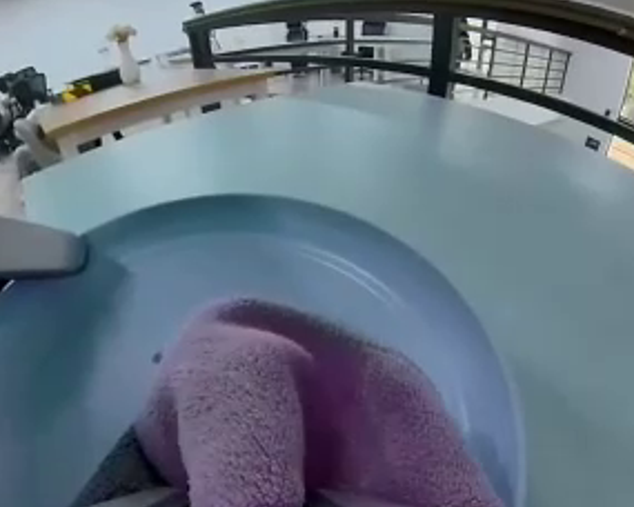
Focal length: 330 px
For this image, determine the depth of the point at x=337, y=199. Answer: 32.9 centimetres
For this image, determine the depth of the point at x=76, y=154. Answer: 87.7 centimetres
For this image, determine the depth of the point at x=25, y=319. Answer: 12.4 centimetres
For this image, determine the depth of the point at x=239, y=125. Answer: 54.0 centimetres
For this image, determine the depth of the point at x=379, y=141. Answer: 47.1 centimetres
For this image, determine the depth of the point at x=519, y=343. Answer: 19.7 centimetres
